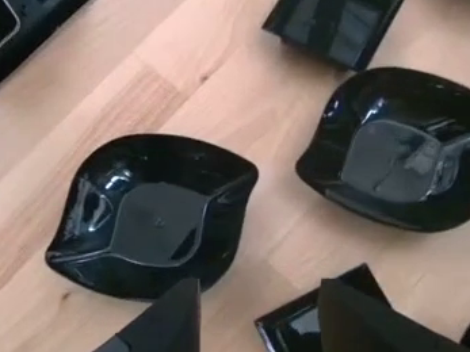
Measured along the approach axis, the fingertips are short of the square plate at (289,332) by 9.3 centimeters.
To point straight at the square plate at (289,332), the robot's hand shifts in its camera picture down.
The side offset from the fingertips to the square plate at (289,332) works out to 2.7 centimeters right.
